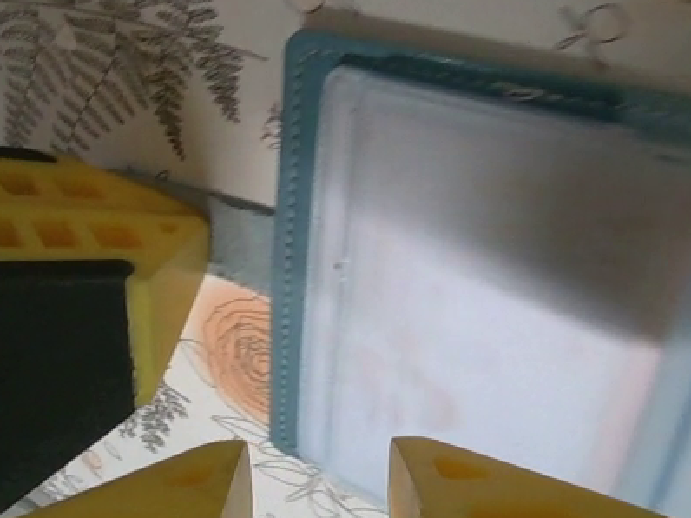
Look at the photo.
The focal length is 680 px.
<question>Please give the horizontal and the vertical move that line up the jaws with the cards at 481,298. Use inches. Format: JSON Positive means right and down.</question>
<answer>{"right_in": 1.1, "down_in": -0.3}</answer>
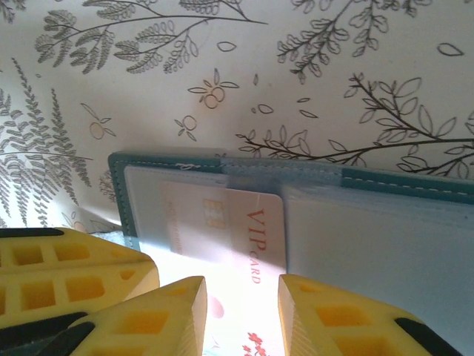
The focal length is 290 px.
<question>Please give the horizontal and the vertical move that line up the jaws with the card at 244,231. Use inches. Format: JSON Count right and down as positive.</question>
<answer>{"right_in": 0.0, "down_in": -0.3}</answer>
